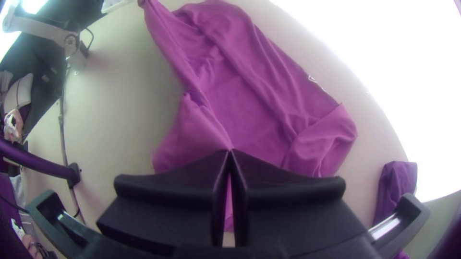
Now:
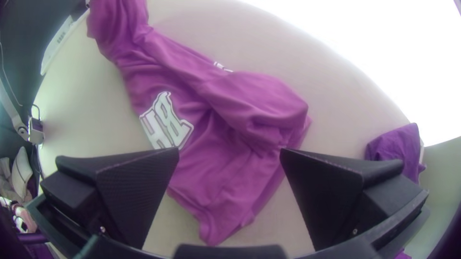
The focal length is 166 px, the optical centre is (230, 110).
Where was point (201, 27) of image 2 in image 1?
[297, 48]
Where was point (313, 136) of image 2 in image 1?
[357, 146]
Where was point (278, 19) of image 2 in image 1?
[345, 66]
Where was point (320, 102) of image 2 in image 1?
[362, 127]
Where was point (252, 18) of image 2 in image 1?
[330, 58]
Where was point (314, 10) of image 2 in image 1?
[366, 68]
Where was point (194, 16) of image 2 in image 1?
[291, 37]
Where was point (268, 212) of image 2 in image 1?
hidden
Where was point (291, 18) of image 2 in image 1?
[352, 68]
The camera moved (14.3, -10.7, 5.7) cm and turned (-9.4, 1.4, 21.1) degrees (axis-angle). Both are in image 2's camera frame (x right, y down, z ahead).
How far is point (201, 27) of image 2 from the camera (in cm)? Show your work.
In image 1: (297, 48)
Lens distortion: too large to triangulate
Estimated depth: about 29.5 cm
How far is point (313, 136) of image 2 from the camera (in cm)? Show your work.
In image 1: (357, 146)
Lens distortion: too large to triangulate
Estimated depth: about 22.2 cm
